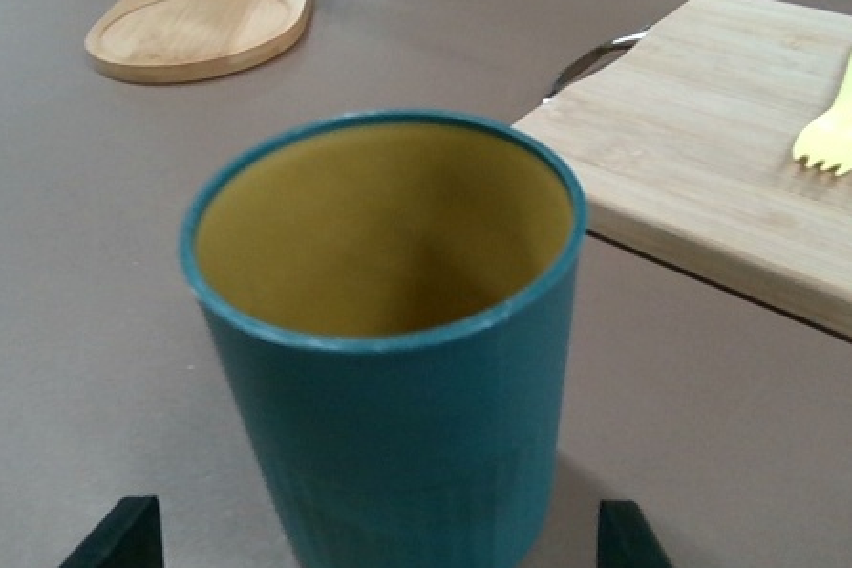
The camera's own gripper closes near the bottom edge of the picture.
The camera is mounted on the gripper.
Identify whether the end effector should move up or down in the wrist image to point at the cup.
up
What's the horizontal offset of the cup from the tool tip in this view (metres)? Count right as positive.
0.003
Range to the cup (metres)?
0.124
